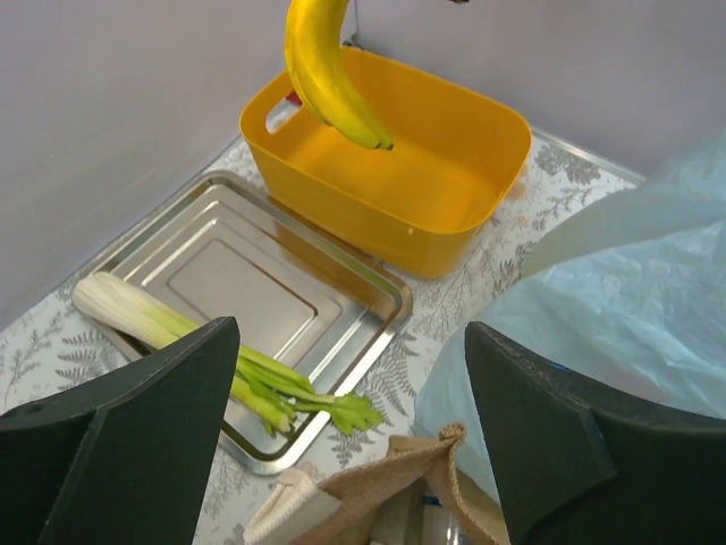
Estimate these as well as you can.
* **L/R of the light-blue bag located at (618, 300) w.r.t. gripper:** right
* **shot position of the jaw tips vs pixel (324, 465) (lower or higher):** higher
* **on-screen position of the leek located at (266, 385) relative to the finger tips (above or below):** below
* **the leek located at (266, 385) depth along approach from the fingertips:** 12.4 cm
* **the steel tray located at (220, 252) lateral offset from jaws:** left by 16.8 cm
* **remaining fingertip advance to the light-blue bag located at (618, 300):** 6.0 cm
